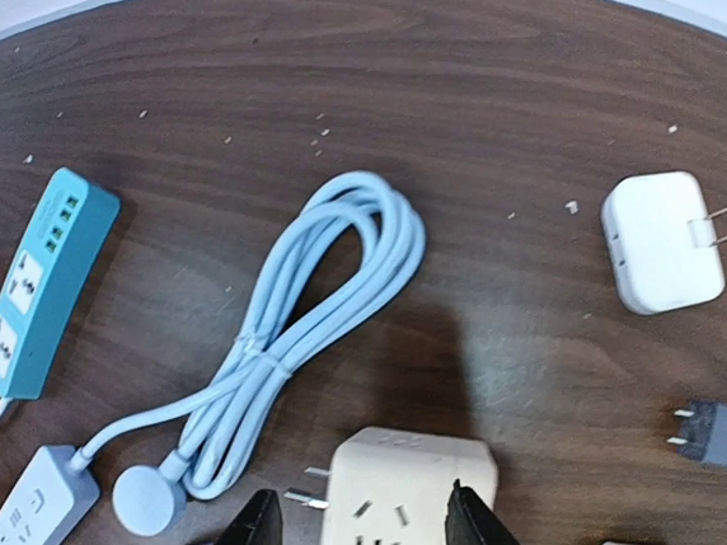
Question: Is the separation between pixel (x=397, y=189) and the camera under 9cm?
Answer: No

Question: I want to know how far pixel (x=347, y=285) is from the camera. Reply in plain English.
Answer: It's 19cm away.

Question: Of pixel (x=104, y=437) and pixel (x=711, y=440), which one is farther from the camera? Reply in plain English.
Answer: Pixel (x=104, y=437) is more distant.

